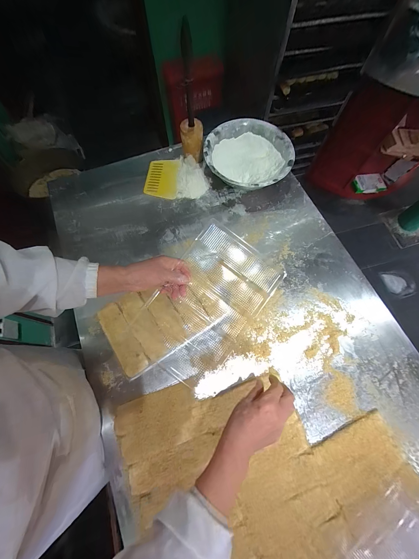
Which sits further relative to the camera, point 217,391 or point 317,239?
point 317,239

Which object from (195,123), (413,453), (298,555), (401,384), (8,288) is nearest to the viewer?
(8,288)

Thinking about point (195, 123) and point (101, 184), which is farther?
point (101, 184)

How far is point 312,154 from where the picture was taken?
1.533 meters

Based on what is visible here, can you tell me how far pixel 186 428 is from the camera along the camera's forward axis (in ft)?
1.644

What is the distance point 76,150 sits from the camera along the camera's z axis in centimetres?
166.0

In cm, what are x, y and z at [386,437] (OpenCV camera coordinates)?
(40.0, 35.8, 50.1)

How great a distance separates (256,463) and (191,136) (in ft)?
2.888

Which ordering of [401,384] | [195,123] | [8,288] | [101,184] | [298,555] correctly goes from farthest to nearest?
[101,184], [195,123], [401,384], [298,555], [8,288]

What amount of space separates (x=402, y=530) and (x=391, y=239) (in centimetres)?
170.5

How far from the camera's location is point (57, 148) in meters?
1.483

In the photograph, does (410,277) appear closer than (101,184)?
No

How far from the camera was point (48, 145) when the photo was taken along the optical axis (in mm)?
1481

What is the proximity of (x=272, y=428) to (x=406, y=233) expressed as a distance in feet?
6.335

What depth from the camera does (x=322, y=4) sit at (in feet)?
2.734

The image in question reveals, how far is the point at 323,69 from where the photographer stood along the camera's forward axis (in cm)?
104.8

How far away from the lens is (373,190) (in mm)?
1645

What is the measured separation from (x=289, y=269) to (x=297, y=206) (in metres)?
0.237

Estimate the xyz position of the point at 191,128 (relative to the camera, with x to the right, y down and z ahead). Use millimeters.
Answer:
(-56, -463, 677)

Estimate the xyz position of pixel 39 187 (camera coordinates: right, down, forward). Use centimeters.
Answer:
(-107.8, -58.3, 139.8)

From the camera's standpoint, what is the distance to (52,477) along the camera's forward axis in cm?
30.6

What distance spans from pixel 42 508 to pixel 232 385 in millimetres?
378

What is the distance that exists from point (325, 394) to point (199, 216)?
604mm
